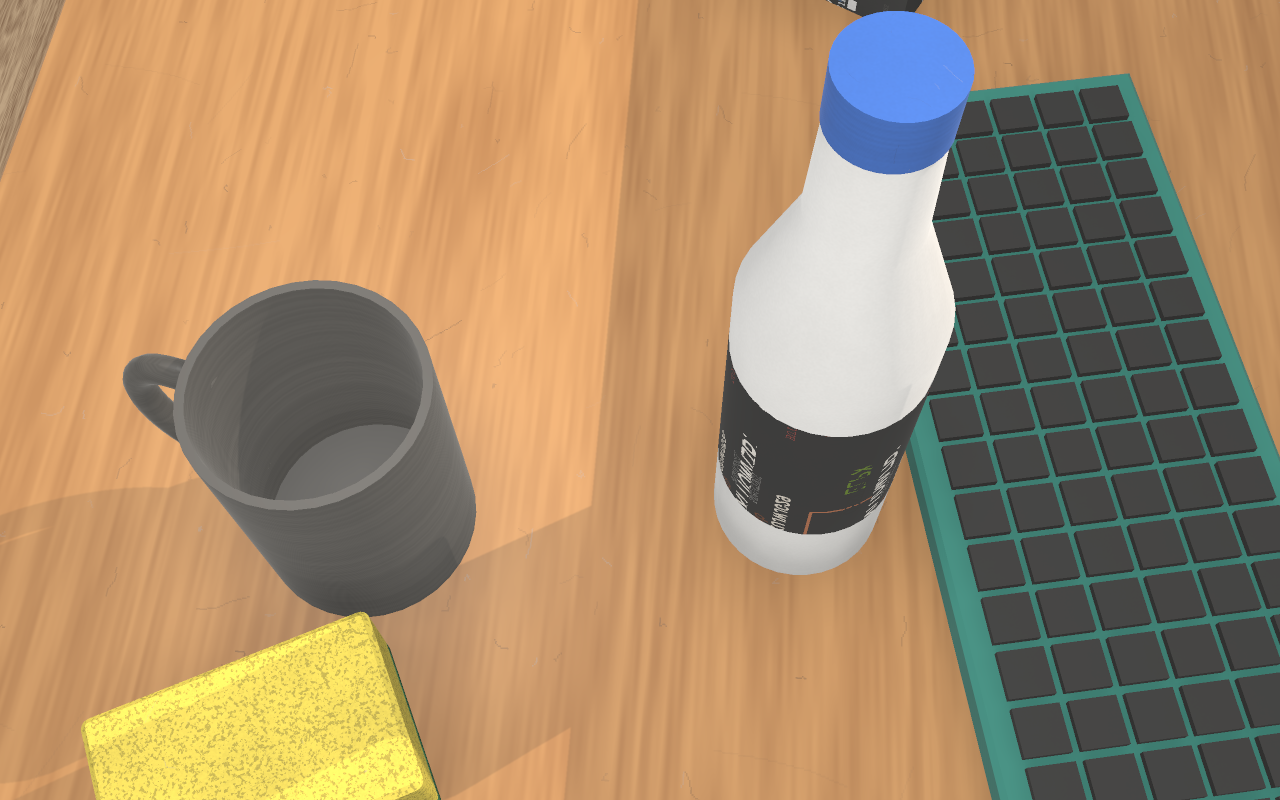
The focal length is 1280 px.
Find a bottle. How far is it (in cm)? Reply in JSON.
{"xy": [843, 304], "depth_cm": 31.3}
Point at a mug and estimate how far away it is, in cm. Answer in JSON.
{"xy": [318, 431], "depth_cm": 47.3}
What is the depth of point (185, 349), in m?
0.503
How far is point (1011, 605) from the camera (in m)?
0.434
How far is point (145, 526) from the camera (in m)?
0.469
